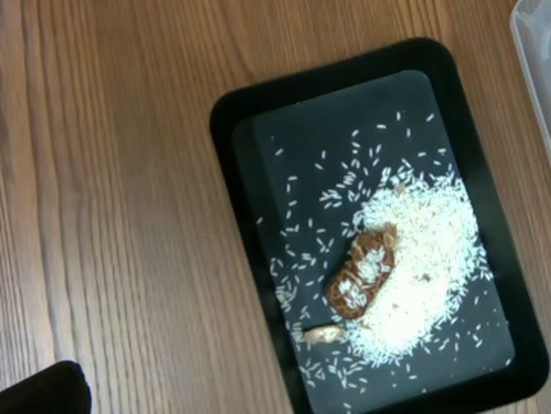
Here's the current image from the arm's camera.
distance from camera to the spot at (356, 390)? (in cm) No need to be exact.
38 centimeters
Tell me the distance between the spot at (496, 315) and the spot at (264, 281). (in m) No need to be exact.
0.18 meters
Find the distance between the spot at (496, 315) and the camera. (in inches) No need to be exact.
15 inches
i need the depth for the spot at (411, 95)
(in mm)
391 millimeters
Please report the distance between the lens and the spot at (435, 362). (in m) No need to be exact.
0.37 meters
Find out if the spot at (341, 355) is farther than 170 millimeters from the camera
yes
